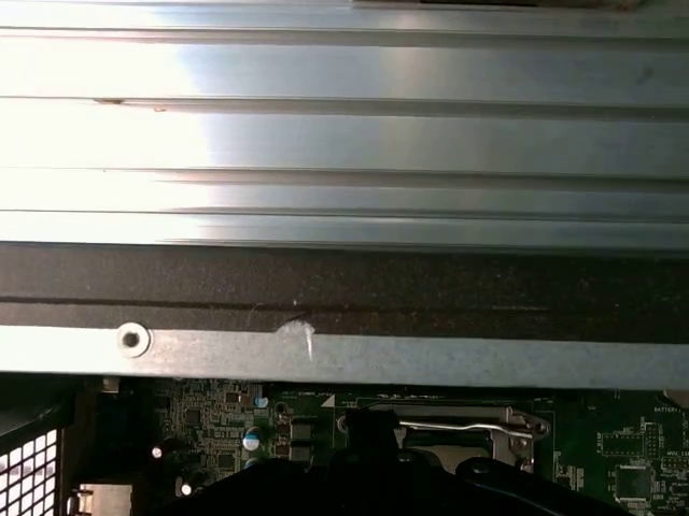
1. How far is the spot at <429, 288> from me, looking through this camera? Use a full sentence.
The spot at <429, 288> lies at roughly 6 centimeters from the camera.
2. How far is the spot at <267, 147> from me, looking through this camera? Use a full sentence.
The spot at <267, 147> lies at roughly 23 centimeters from the camera.
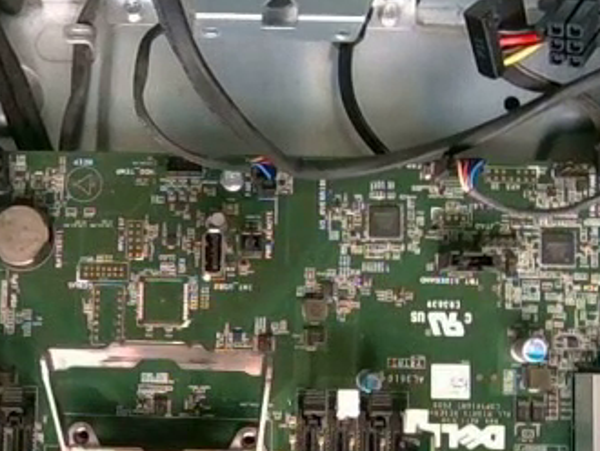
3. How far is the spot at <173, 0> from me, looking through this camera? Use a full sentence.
The spot at <173, 0> lies at roughly 18 centimeters from the camera.
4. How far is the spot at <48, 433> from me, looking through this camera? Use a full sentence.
The spot at <48, 433> lies at roughly 22 centimeters from the camera.
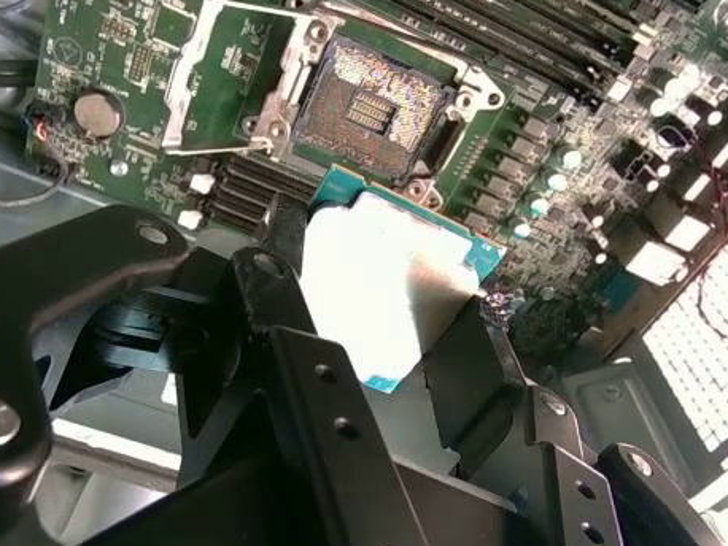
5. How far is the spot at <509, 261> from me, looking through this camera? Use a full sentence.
The spot at <509, 261> lies at roughly 33 centimeters from the camera.
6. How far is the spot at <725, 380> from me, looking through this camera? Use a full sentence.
The spot at <725, 380> lies at roughly 26 centimeters from the camera.
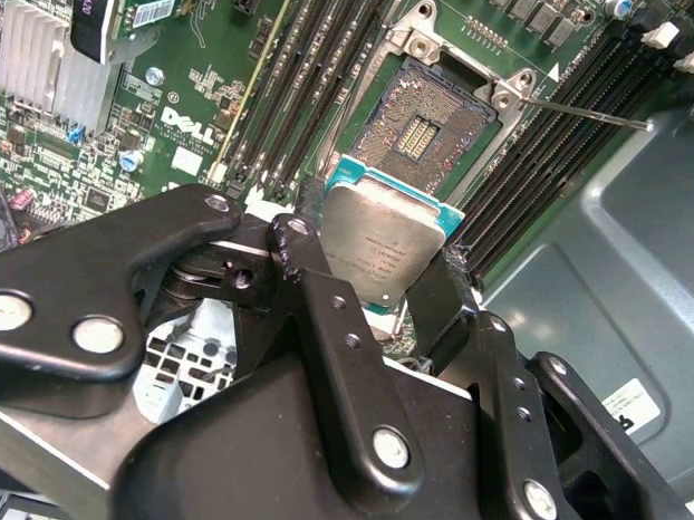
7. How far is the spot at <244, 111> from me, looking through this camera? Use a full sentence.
The spot at <244, 111> lies at roughly 21 centimeters from the camera.
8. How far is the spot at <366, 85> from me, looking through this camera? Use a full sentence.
The spot at <366, 85> lies at roughly 20 centimeters from the camera.
